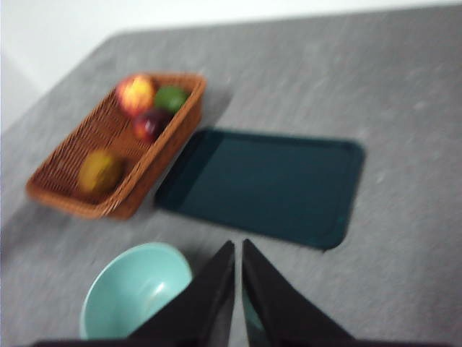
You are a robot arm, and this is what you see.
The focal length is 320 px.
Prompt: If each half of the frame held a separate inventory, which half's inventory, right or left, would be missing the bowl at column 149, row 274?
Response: right

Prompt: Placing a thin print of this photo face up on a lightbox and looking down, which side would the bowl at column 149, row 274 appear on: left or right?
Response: left

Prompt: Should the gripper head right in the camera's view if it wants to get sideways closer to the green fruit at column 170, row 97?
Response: no

